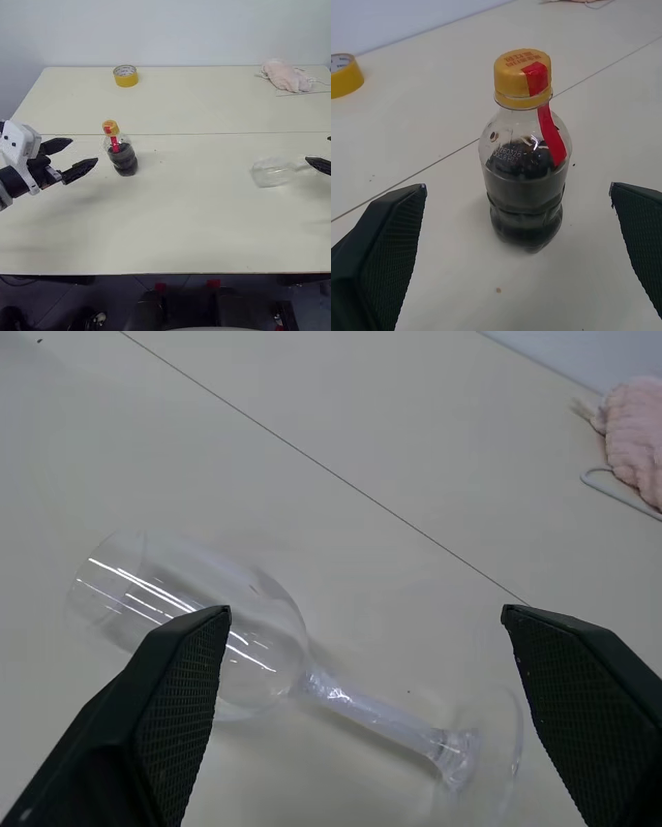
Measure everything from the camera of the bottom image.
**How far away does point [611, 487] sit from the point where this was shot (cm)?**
40.8

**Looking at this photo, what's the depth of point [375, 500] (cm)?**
31.3

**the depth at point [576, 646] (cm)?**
7.3

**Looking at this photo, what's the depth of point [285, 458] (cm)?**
31.7

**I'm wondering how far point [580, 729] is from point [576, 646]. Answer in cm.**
1.5

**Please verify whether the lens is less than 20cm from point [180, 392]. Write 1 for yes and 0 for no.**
0

